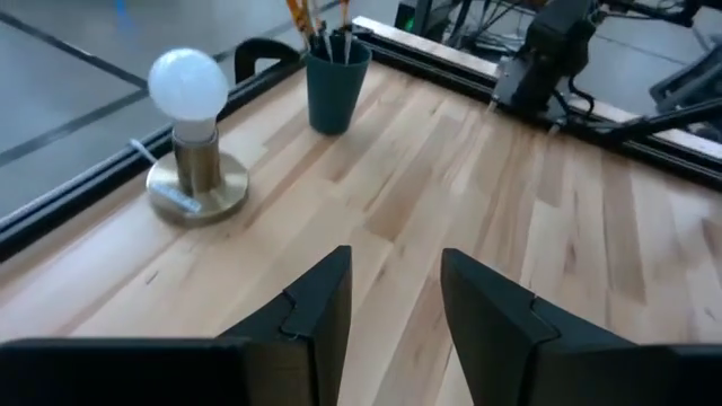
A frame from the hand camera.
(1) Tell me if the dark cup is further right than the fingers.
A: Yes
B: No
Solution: B
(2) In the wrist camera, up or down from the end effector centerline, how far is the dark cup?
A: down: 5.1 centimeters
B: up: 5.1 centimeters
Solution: B
